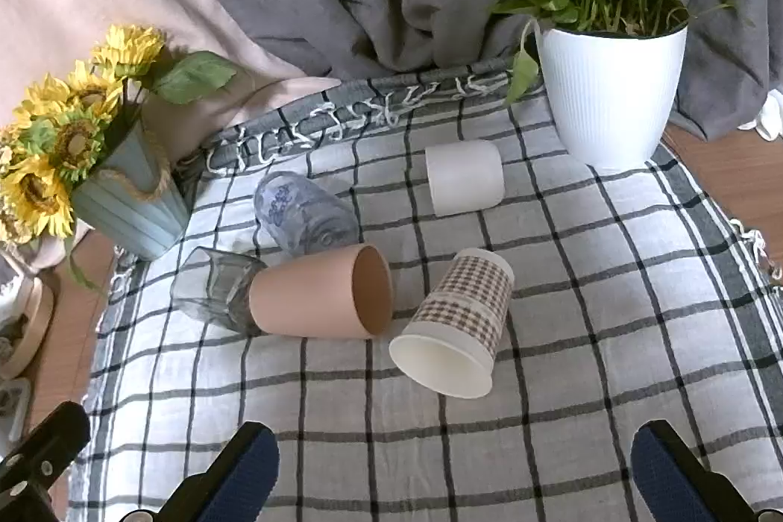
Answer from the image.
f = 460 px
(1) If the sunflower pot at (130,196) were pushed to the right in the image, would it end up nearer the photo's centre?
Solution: yes
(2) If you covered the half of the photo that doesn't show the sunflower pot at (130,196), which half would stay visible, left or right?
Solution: left
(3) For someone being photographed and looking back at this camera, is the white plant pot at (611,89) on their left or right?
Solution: left
